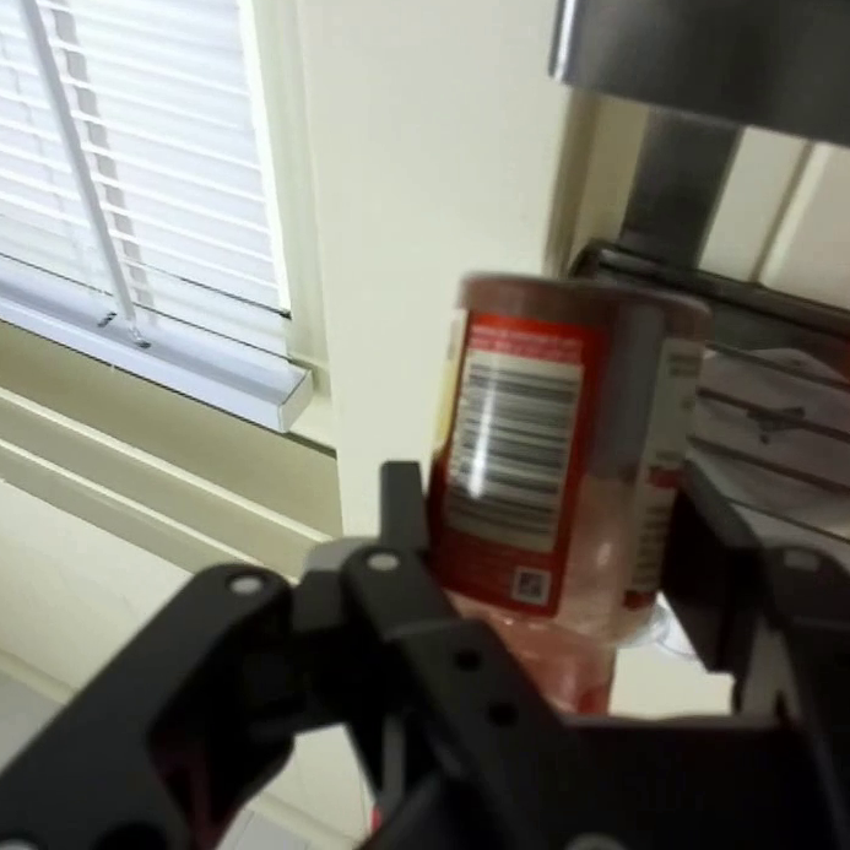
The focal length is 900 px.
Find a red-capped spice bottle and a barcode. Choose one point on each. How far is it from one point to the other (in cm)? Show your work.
Red-capped spice bottle: at (572, 373), depth ~ 14.3 cm
Barcode: at (516, 404), depth ~ 14.6 cm
Offset in the image plane ~ 0.9 cm
Depth offset = 14.6 - 14.3 = 0.3 cm
Distance = sqrt(offset in the image plane**2 + depth offset**2) = sqrt(0.9**2 + 0.3**2) = 0.9 cm
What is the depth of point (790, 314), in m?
0.28
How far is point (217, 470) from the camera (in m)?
0.68
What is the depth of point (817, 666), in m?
0.09
